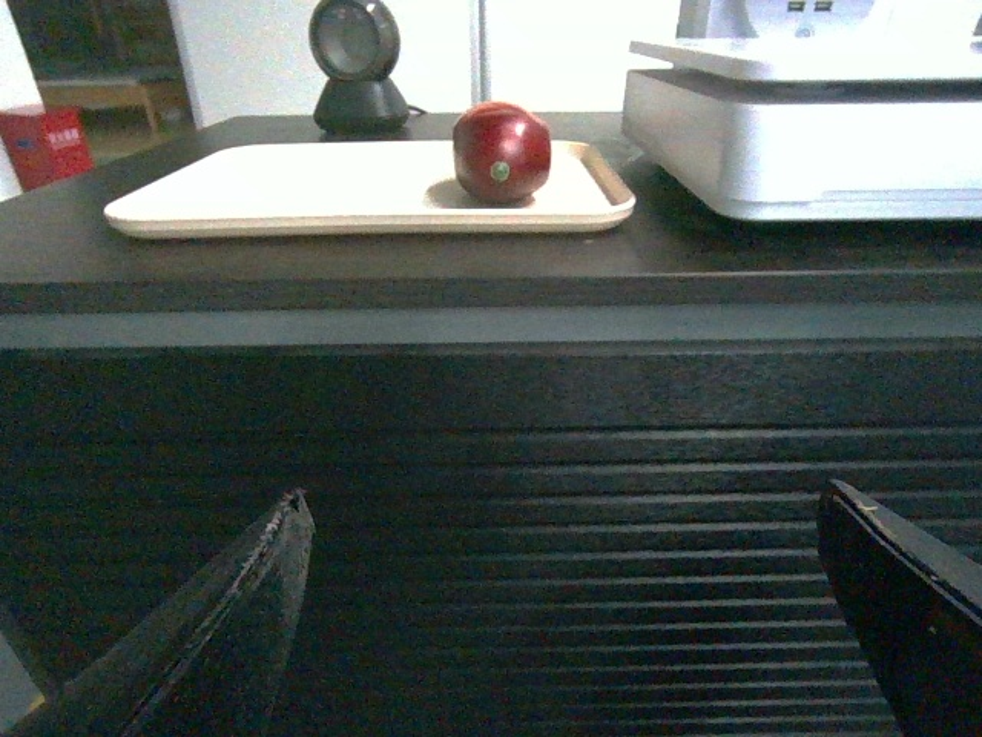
If the gripper were moved to the right, would it end up farther from the beige tray @ (407, 195)?
Answer:
yep
What horizontal direction, left or right, takes the beige tray @ (407, 195) to the white scale @ (778, 129) in this picture?
Answer:
right
Which way, closer to the camera or farther from it, must the white scale @ (778, 129) be carried to arrive at the beige tray @ (407, 195)?
Answer:
farther
